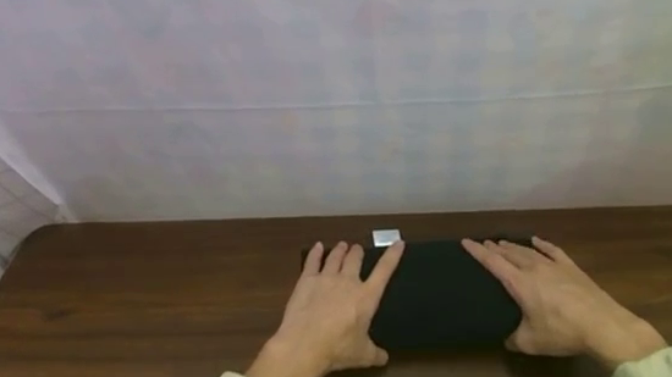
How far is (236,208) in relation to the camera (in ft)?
2.405

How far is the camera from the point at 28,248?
0.779 meters

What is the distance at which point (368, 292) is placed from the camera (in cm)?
55.2

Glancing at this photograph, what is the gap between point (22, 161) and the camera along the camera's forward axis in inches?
27.07

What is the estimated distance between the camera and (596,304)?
50.0 centimetres

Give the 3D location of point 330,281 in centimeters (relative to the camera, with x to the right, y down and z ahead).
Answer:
(-0.5, 9.3, 56.1)

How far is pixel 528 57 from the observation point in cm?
51.0

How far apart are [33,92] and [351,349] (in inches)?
16.02

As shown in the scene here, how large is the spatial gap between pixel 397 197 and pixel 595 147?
0.221 meters

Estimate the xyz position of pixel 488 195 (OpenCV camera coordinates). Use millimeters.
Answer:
(179, 9, 705)

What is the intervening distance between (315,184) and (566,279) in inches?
11.21

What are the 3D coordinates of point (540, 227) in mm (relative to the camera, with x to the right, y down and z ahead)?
(250, 53, 736)

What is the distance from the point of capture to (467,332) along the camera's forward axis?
2.000 ft

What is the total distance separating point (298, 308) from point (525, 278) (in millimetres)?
201

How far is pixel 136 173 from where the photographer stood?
68.6cm

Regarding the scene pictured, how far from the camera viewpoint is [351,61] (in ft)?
1.707
